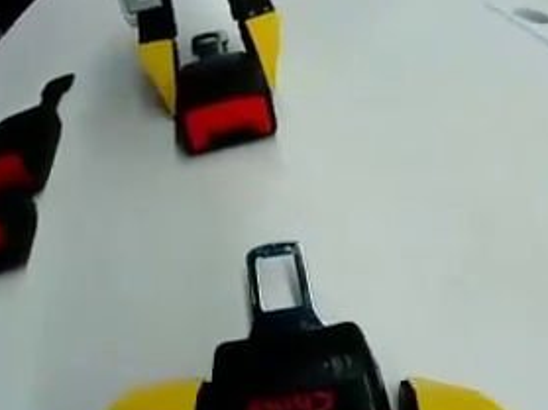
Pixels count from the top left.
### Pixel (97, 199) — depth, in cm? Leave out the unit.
20.6

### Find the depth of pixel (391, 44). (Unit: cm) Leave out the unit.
28.8

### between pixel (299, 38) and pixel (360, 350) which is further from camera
pixel (299, 38)

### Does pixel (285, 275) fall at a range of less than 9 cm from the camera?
nope

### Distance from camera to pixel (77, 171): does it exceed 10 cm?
yep

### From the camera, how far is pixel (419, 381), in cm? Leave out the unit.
10.4

